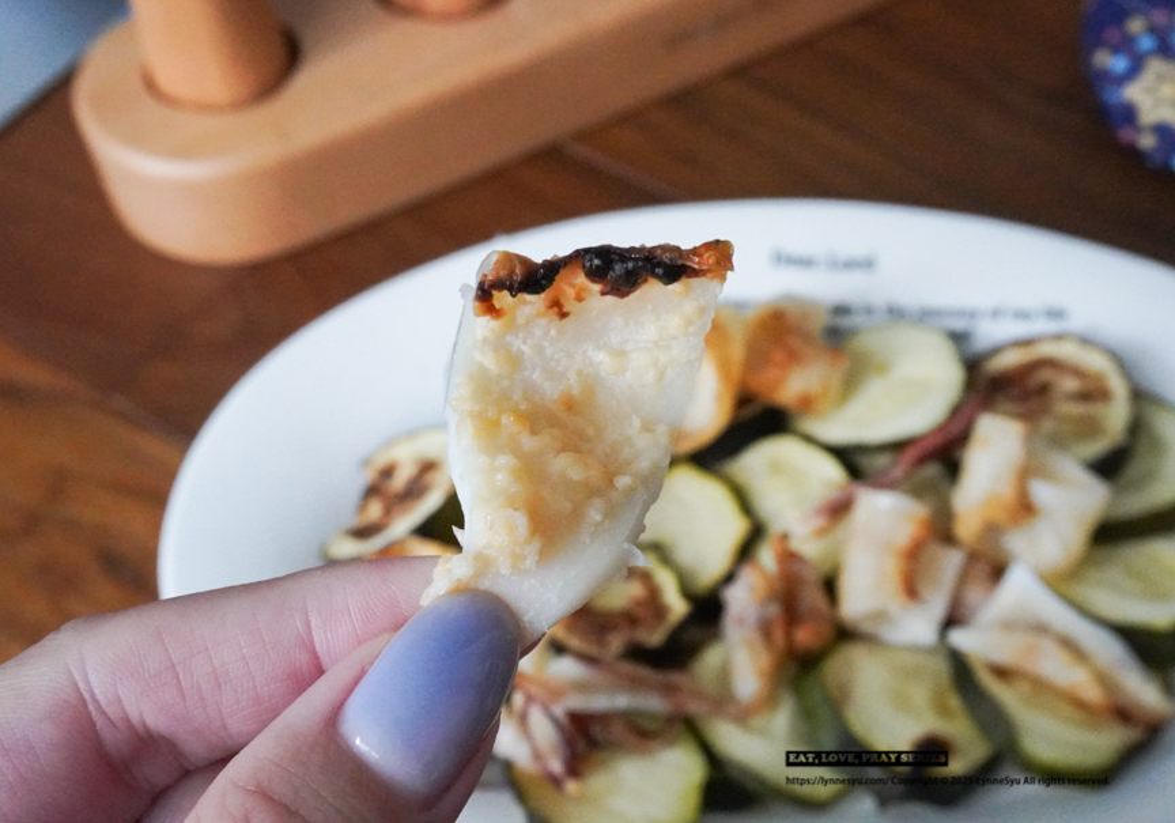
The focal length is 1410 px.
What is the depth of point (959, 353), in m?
0.29
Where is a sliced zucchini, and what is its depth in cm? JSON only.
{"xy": [1056, 725], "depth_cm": 25.0}
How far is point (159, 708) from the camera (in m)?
0.22
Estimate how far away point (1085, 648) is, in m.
0.26
